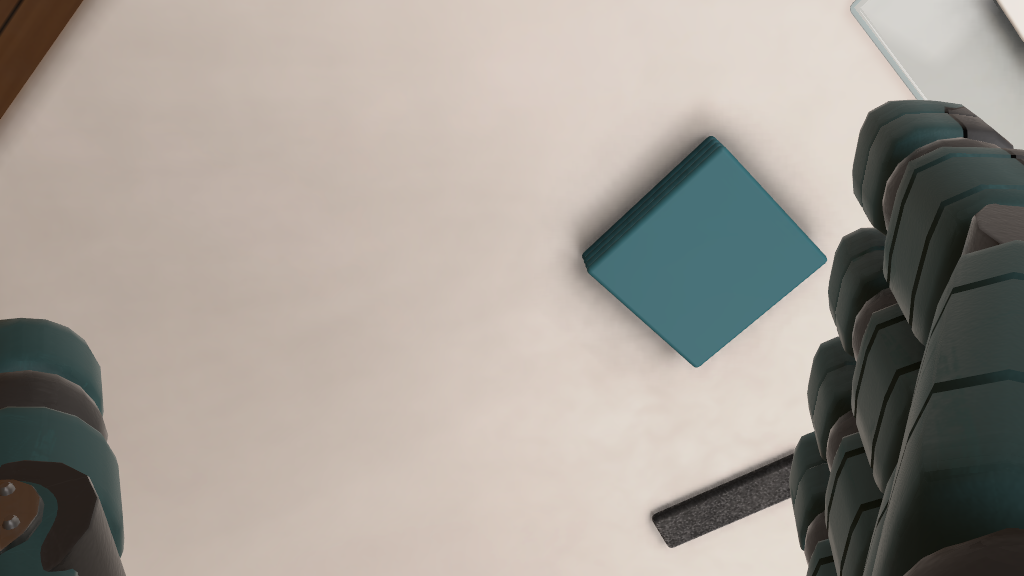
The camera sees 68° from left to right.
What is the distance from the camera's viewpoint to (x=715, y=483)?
53.8 cm

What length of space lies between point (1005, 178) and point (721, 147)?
301 mm

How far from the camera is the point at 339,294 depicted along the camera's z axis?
44.8cm

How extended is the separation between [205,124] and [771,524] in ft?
1.531

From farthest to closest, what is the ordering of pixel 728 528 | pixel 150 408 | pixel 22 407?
1. pixel 728 528
2. pixel 150 408
3. pixel 22 407

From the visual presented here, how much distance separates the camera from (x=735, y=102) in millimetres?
412

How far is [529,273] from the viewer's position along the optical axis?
450 millimetres

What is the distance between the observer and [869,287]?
15.1 centimetres

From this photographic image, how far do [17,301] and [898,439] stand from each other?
1.530 ft

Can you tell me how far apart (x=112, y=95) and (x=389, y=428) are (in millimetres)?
251

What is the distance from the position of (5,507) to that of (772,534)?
0.553m

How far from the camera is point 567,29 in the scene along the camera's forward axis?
388 millimetres

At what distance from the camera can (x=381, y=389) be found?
1.577ft

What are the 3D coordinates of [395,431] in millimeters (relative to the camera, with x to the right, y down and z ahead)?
(-76, 94, 496)

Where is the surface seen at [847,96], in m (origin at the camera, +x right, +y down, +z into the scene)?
(0.183, -0.105, 0.415)

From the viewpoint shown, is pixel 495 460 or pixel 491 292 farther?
pixel 495 460

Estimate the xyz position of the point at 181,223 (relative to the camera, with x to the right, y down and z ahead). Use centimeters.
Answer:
(-18.3, -3.6, 42.0)

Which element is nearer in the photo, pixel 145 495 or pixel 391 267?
pixel 391 267

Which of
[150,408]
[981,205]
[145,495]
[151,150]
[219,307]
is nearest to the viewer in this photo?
[981,205]

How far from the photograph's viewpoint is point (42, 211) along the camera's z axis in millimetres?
411

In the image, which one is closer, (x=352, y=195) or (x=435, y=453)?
(x=352, y=195)

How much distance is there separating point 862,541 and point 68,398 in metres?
0.146

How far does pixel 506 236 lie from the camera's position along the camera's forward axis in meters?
0.438
